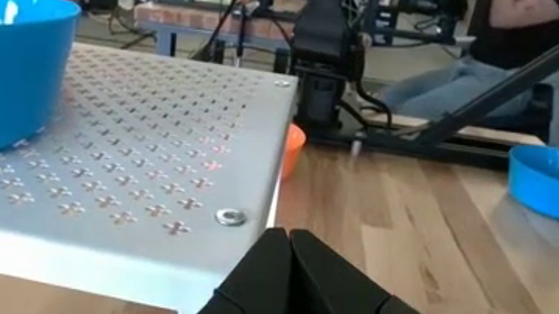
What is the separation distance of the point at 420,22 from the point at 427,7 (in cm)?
6.7

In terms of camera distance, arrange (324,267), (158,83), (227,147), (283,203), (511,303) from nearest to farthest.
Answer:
1. (324,267)
2. (227,147)
3. (158,83)
4. (511,303)
5. (283,203)

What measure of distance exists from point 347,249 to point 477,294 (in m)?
0.114

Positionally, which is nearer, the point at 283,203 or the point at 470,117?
the point at 283,203

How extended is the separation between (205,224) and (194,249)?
0.015 meters

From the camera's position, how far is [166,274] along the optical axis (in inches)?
5.38

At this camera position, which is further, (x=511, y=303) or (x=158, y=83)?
(x=511, y=303)

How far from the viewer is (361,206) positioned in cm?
54.6

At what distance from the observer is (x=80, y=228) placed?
0.480ft

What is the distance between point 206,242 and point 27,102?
3.57 inches

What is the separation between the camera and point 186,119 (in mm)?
245

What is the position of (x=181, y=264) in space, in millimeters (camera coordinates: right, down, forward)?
(-27, 30, 138)

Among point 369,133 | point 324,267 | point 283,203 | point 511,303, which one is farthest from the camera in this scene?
point 369,133

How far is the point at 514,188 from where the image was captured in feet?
2.084

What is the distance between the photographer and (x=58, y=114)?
0.229 meters

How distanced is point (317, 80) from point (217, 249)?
526 millimetres

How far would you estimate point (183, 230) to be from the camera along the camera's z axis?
0.154 meters

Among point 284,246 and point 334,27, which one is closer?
point 284,246

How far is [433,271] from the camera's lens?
454mm

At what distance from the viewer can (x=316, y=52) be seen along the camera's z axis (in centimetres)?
62.5

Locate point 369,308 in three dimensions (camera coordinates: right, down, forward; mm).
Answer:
(12, 21, 70)

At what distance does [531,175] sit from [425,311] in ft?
0.955

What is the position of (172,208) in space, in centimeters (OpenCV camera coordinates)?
(-3.5, 1.7, 16.4)
